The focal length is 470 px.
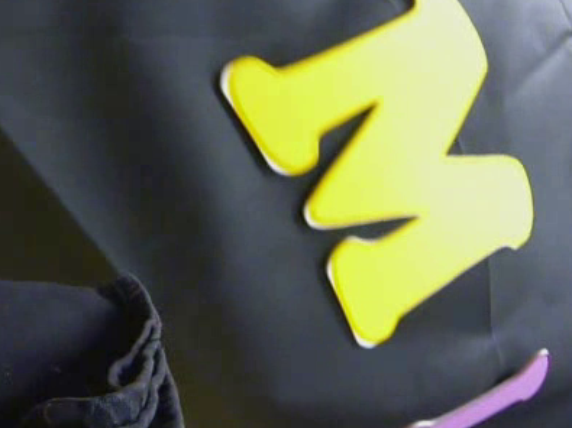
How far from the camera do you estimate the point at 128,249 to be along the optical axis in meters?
0.329

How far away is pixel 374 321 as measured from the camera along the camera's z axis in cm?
44.7

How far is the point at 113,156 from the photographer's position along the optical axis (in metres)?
0.303

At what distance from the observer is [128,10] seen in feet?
0.899

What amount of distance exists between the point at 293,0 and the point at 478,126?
217 mm

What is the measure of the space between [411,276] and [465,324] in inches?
4.65

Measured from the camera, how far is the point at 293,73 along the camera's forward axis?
338 mm

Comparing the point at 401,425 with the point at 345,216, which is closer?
the point at 345,216

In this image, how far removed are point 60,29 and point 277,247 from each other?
0.803 ft

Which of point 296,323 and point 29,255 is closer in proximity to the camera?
point 29,255

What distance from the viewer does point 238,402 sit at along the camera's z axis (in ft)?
1.441

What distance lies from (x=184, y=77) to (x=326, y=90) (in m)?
0.111

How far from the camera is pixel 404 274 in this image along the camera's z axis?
17.34 inches

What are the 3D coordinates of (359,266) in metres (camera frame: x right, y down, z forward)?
(0.069, 0.051, 0.419)

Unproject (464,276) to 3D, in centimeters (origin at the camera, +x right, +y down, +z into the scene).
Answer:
(19.7, 6.6, 47.3)

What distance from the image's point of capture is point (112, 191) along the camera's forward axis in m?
0.311

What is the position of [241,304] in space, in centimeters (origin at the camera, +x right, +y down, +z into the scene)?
(-3.6, 8.5, 37.8)

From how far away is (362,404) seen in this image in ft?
1.616

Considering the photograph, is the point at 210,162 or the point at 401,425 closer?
the point at 210,162

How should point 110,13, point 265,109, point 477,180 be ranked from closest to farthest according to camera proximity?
point 110,13 → point 265,109 → point 477,180

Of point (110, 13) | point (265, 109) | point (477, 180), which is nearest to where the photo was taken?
point (110, 13)

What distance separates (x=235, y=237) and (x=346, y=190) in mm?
106

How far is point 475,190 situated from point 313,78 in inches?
8.42
